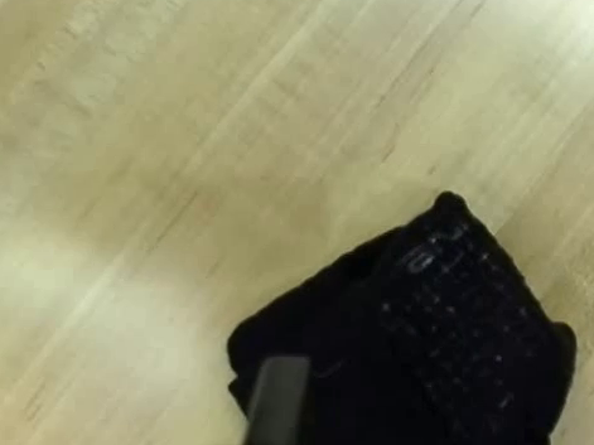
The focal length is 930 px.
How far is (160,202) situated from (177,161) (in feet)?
0.048

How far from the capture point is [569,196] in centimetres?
31.4

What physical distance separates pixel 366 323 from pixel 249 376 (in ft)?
0.142

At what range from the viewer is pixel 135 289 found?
1.043ft

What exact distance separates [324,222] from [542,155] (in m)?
0.079

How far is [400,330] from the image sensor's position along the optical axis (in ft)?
0.928

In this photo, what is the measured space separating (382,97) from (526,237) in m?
0.069

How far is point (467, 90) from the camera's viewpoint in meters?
0.319

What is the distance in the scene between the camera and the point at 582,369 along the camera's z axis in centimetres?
30.9

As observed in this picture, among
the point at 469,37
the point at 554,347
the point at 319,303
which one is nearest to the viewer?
the point at 554,347

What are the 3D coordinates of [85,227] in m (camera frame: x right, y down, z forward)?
(-0.070, 0.002, 0.321)

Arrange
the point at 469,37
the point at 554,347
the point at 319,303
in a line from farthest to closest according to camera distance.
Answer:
1. the point at 469,37
2. the point at 319,303
3. the point at 554,347

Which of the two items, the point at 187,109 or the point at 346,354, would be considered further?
the point at 187,109

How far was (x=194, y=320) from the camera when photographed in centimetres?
31.6

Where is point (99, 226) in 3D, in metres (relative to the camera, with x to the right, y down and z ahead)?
(-0.066, 0.002, 0.320)

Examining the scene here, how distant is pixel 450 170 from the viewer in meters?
0.317

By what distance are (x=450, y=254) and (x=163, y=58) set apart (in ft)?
0.392

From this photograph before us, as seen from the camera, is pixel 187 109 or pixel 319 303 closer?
pixel 319 303

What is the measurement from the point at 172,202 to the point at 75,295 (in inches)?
1.77

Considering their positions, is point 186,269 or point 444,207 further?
point 186,269

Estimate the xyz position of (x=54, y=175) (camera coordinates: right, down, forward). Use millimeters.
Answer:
(-80, -15, 323)

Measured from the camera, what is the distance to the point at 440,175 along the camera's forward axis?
31.7 cm

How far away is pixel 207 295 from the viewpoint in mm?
317
